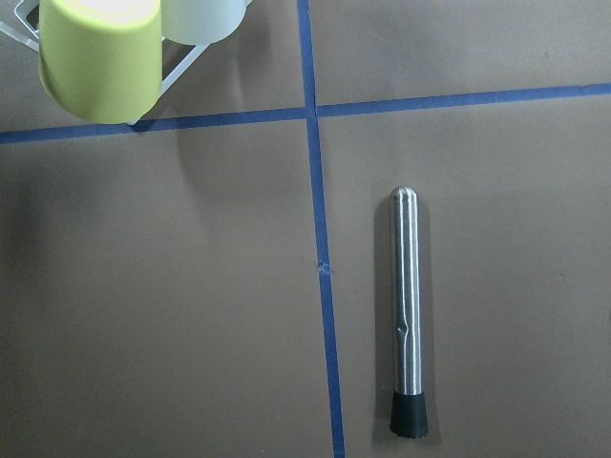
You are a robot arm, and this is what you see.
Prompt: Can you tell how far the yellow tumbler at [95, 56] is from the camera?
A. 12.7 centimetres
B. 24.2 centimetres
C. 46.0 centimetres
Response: B

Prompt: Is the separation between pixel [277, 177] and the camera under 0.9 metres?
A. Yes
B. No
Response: A

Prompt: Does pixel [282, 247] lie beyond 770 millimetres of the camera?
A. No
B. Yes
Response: A

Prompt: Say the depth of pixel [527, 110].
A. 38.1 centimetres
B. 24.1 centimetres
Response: A

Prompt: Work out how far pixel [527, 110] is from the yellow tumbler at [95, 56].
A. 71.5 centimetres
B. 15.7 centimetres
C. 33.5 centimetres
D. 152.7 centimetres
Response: C

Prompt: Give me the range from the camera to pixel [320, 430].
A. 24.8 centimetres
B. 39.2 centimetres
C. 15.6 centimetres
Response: B

